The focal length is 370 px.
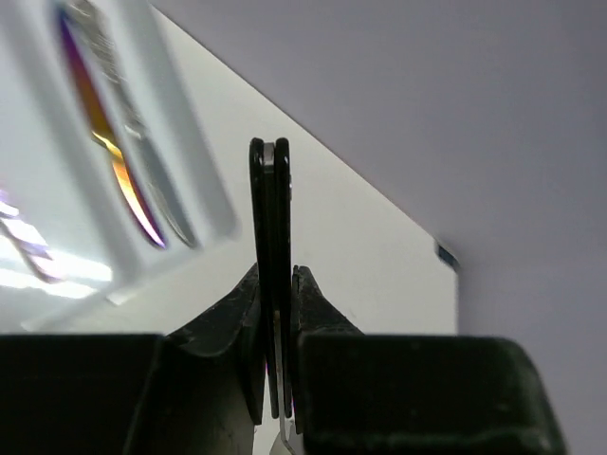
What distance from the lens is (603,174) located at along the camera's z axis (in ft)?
1.64

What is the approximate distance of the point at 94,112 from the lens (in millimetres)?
301

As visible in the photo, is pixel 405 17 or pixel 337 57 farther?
pixel 337 57

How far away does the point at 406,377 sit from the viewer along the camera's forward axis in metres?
0.03

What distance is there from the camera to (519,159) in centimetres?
49.7

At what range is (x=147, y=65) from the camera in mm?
334

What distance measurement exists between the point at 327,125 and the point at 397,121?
0.296 feet

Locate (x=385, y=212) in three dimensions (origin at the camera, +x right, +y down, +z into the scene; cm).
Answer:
(15.3, -3.1, 64.0)

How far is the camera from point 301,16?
1.147ft

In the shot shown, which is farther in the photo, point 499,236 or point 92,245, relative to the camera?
point 499,236

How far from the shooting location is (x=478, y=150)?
1.618ft

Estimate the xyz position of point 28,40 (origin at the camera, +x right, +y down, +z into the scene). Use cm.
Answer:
(-19.7, -14.1, 27.2)

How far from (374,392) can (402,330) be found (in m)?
0.64

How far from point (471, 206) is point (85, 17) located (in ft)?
1.95

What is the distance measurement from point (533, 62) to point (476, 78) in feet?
0.17

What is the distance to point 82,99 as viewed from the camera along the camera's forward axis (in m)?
0.29

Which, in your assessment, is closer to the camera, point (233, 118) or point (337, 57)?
point (337, 57)

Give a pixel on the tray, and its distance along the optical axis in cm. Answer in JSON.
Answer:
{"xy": [204, 194], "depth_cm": 35.7}
